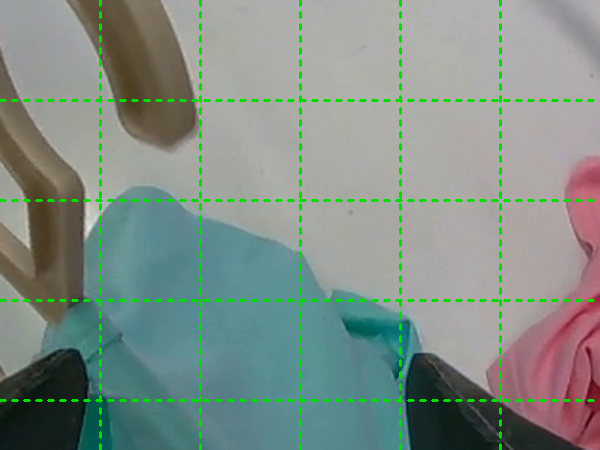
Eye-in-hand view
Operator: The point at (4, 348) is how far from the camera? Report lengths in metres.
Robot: 0.50
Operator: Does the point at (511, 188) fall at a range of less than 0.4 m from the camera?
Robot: no
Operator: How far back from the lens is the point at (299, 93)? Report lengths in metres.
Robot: 0.63
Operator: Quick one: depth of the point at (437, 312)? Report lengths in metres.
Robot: 0.56
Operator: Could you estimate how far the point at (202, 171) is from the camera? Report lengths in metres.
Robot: 0.59
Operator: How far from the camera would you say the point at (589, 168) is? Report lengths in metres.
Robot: 0.62
